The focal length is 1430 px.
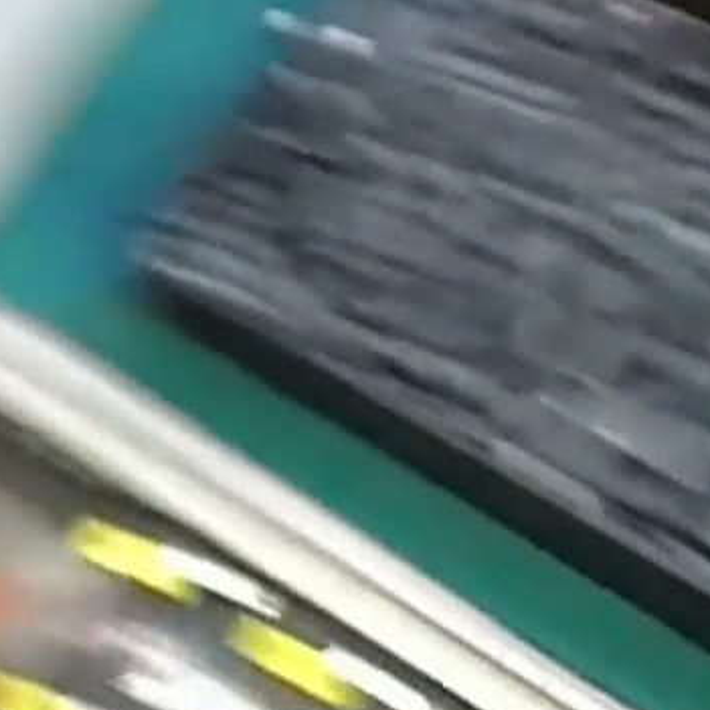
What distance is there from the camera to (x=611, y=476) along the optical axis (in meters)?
0.359

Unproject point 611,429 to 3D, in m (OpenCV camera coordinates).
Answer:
(0.065, 0.019, 0.364)

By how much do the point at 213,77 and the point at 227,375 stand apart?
0.087 m

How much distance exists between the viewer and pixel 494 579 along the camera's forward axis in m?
0.388

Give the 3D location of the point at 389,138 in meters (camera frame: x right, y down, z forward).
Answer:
(0.010, -0.061, 0.406)

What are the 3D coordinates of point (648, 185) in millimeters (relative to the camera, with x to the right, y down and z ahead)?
(83, -48, 409)

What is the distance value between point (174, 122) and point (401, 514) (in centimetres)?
12.8

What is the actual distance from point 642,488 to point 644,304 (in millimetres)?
55

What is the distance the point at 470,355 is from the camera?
1.235ft

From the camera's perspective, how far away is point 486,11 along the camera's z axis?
42.4 cm

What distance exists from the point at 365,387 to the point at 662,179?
11.0 cm

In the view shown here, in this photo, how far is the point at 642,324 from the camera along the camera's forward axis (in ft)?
1.256

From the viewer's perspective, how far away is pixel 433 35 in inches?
16.63

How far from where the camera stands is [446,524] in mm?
389

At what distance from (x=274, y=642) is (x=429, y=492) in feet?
0.192

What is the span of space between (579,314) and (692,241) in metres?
0.042

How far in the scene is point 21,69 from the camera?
0.420 metres

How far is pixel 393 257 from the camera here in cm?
39.1

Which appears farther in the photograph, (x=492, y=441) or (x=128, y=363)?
(x=128, y=363)
